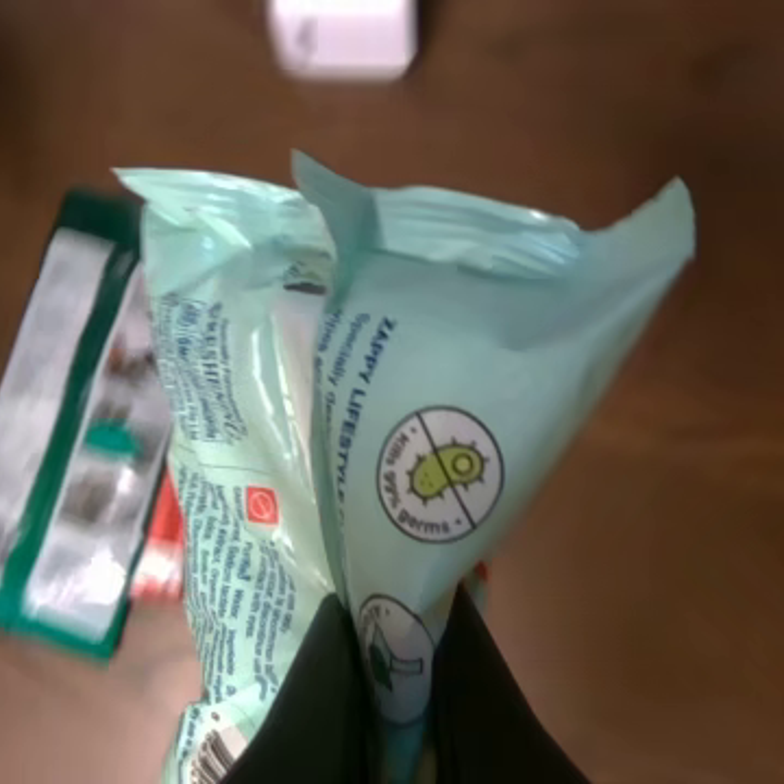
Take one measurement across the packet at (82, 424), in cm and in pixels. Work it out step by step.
Real span ~ 25.7 cm
Edge pixels: (14, 630), (138, 258)
Apparent span = sqrt((138 - 14)**2 + (630 - 258)**2) = 392 px
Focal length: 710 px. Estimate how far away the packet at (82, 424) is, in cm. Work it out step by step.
Distance from the camera = focal length * real span / apparent span = 710 * 25.7 / 392 = 46.5 cm
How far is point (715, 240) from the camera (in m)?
0.449
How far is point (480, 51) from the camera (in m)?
0.483
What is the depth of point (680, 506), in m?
0.431
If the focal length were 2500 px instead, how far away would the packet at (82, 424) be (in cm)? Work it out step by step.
Distance from the camera = focal length * real span / apparent span = 2500 * 25.7 / 392 = 163.9 cm
